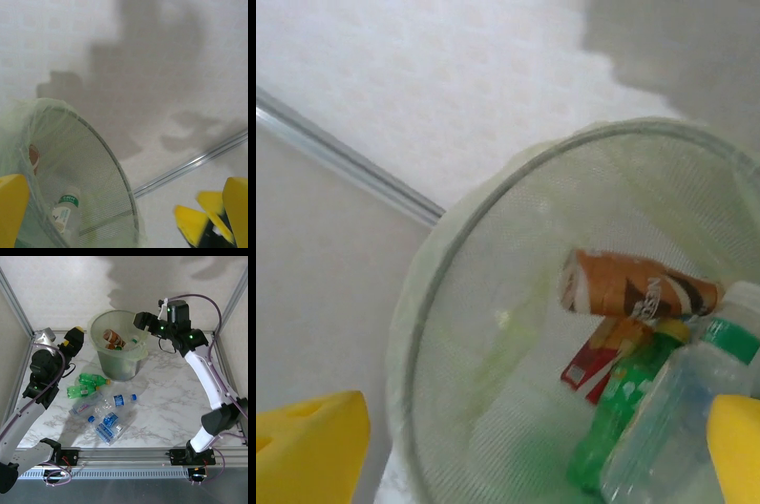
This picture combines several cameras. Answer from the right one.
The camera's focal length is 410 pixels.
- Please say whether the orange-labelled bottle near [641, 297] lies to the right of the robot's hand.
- Yes
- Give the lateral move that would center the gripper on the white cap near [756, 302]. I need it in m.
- 0.139 m right
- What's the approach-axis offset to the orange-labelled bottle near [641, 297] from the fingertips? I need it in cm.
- Around 23.0 cm
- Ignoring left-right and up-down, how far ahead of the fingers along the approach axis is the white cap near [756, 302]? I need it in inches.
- Around 6.2 in
